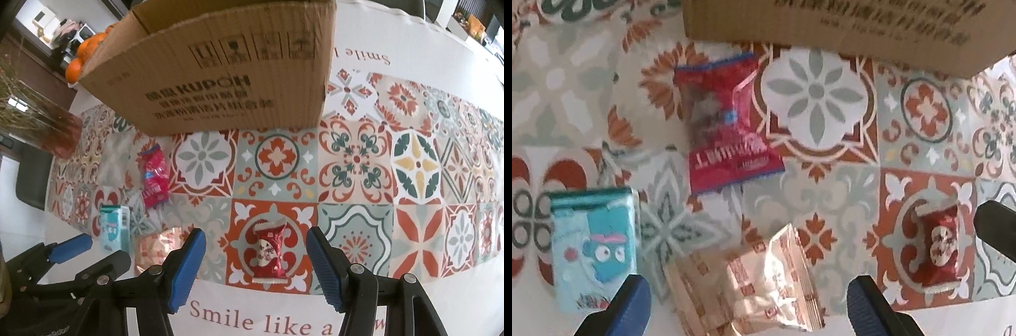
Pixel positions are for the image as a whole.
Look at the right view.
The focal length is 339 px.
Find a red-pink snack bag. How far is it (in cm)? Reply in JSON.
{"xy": [726, 126], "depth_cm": 18.6}
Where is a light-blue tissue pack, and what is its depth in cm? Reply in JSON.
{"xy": [593, 248], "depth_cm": 17.0}
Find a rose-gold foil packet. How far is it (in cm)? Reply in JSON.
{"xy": [748, 298], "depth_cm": 17.0}
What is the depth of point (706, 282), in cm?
18.1
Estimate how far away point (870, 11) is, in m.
0.169
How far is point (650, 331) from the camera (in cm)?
19.5
